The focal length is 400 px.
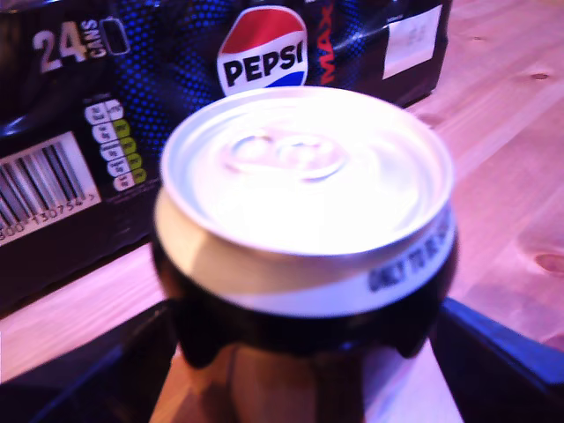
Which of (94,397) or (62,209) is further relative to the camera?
(62,209)

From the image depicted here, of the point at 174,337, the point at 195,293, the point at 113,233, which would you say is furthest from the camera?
the point at 113,233

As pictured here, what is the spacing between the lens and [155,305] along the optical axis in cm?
12.1

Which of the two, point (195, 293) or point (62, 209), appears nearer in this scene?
point (195, 293)

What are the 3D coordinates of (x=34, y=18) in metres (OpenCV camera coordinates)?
(-0.085, -0.067, 0.134)

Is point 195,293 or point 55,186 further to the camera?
point 55,186

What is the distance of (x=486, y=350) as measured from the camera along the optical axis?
9.5 cm

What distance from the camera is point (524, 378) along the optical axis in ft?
0.27

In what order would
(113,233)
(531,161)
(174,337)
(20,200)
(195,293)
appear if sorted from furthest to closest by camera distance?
(531,161) > (113,233) > (20,200) > (174,337) > (195,293)

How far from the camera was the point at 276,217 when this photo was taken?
6.2 centimetres

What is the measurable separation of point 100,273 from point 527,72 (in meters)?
0.40

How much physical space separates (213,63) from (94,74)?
0.05 meters

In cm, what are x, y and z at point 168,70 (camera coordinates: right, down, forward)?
(-5.2, -6.3, 17.3)

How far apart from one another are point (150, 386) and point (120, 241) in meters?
0.10

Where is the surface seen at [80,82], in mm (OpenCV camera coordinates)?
(-78, -51, 152)

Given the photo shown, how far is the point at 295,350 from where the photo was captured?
0.06m

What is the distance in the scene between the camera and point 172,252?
0.07 metres

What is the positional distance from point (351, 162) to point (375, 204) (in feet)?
0.04

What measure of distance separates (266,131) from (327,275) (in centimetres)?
3.4

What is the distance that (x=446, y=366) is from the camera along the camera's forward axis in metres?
0.12

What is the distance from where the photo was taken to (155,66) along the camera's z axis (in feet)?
0.55

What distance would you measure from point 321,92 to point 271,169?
0.099 ft

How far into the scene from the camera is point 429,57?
1.008 feet
